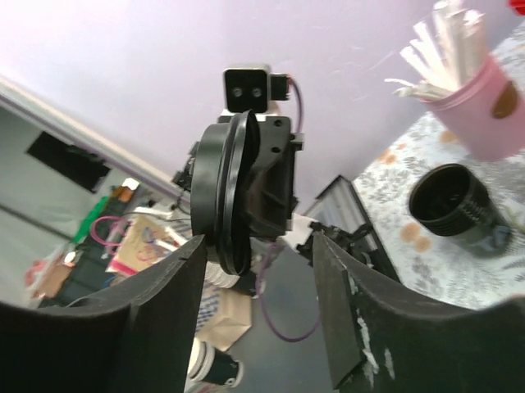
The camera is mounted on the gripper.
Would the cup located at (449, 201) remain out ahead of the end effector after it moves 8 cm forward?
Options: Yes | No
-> Yes
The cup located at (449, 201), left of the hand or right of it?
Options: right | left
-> right
